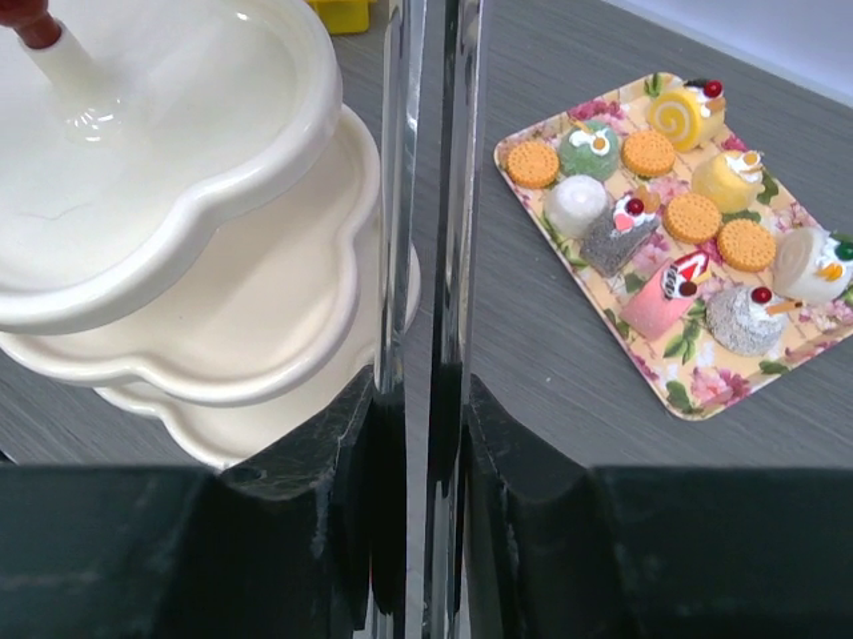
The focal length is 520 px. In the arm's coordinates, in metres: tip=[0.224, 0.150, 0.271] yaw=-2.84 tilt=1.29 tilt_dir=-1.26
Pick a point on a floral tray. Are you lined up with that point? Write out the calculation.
Floral tray: pixel (697, 378)
Where the gripper would land if lowered straight down: (418, 382)
Gap right in the picture ≈ 0.207 m
Gap up in the picture ≈ 0.078 m
Picture right, in the arm's axes = (cos(yaw), sin(yaw)) = (cos(-2.84), sin(-2.84)) = (-0.955, -0.297)
Picture up, in the arm's axes = (-sin(yaw), cos(yaw)) = (0.297, -0.955)
Move = gap right × picture right + gap up × picture up = 0.207 × (-0.955, -0.297) + 0.078 × (0.297, -0.955) = (-0.175, -0.136) m
Target = tip + move = (0.224, 0.150) + (-0.175, -0.136) = (0.049, 0.014) m
Distance to move = √((-0.175)² + (-0.136)²) = 0.222 m
Lined up (within 0.02 m)? 0.222 ≥ 0.02, so no
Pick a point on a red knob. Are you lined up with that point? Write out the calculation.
Red knob: pixel (21, 20)
Where the gripper would land if lowered straight down: (418, 382)
Gap right in the picture ≈ -0.134 m
Gap up in the picture ≈ 0.119 m
Picture right, in the arm's axes = (cos(yaw), sin(yaw)) = (cos(-2.84), sin(-2.84)) = (-0.955, -0.297)
Picture up, in the arm's axes = (-sin(yaw), cos(yaw)) = (0.297, -0.955)
Move = gap right × picture right + gap up × picture up = -0.134 × (-0.955, -0.297) + 0.119 × (0.297, -0.955) = (0.163, -0.074) m
Target = tip + move = (0.224, 0.150) + (0.163, -0.074) = (0.387, 0.076) m
Distance to move = √(0.163² + (-0.074)²) = 0.179 m
Lined up (within 0.02 m)? 0.179 ≥ 0.02, so no
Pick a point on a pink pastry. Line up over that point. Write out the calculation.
Pink pastry: pixel (661, 302)
Where the gripper would land if lowered straight down: (418, 382)
Gap right in the picture ≈ 0.169 m
Gap up in the picture ≈ 0.122 m
Picture right, in the arm's axes = (cos(yaw), sin(yaw)) = (cos(-2.84), sin(-2.84)) = (-0.955, -0.297)
Picture up, in the arm's axes = (-sin(yaw), cos(yaw)) = (0.297, -0.955)
Move = gap right × picture right + gap up × picture up = 0.169 × (-0.955, -0.297) + 0.122 × (0.297, -0.955) = (-0.125, -0.167) m
Target = tip + move = (0.224, 0.150) + (-0.125, -0.167) = (0.099, -0.017) m
Distance to move = √((-0.125)² + (-0.167)²) = 0.209 m
Lined up before moving (within 0.02 m)? 0.209 ≥ 0.02, so no
